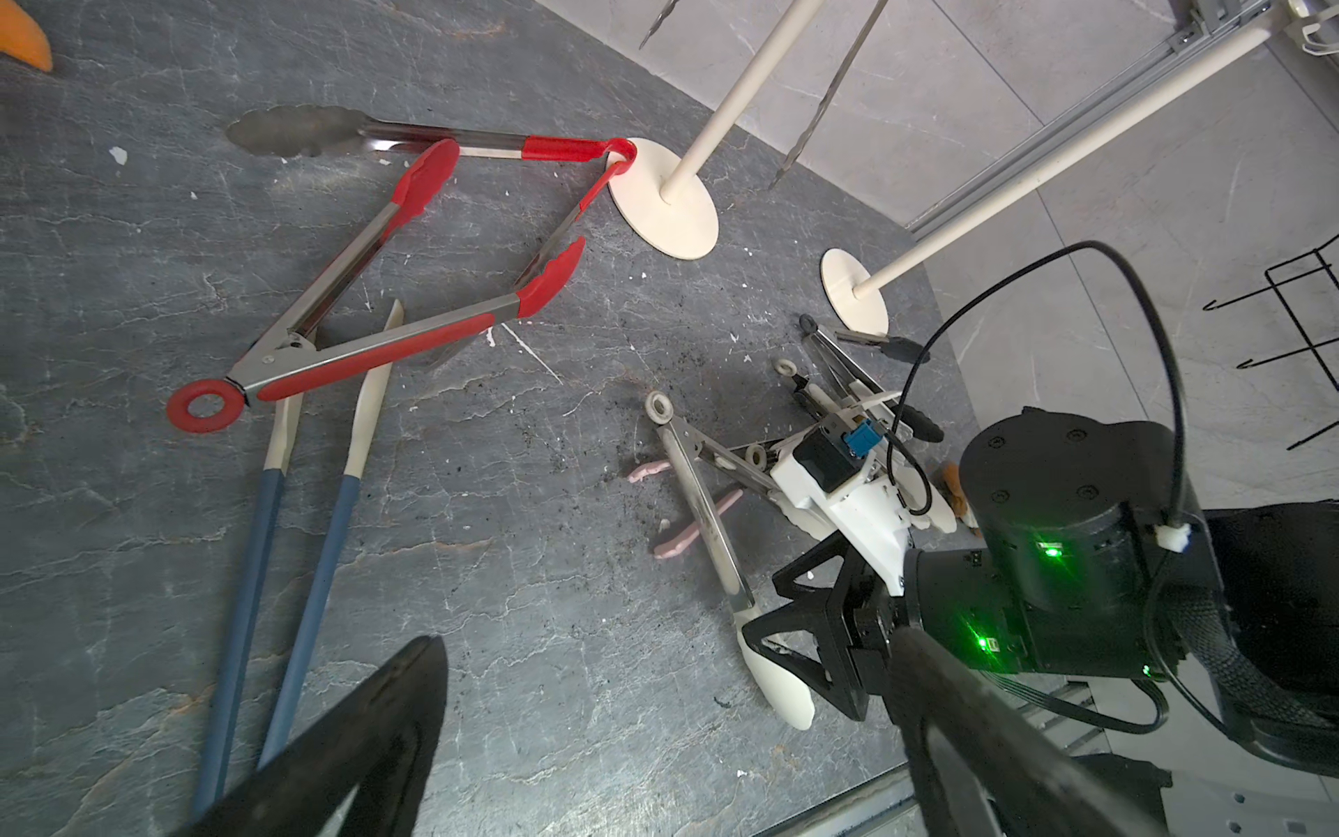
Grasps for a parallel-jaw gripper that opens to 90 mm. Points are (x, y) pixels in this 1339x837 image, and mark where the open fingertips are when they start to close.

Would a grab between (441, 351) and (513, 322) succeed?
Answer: No

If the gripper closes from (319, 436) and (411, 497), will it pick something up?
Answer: No

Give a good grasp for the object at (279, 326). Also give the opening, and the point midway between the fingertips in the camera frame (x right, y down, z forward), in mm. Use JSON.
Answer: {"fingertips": [[316, 269], [448, 374]], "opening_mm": 86, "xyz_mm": [-165, -41, 272]}

